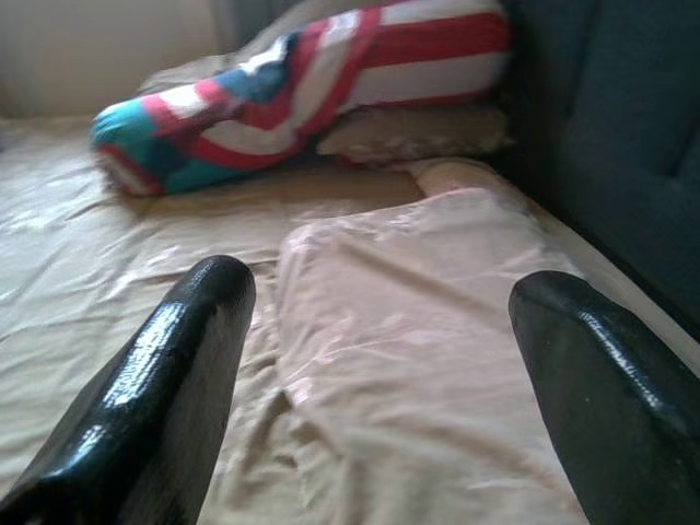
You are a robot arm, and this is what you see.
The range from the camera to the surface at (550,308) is eighty-five millimetres.
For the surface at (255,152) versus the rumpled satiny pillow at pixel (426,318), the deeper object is the surface at (255,152).
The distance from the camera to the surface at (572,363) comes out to seventy-eight millimetres.
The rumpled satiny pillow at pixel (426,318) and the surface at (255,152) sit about five hundred sixty-eight millimetres from each other.
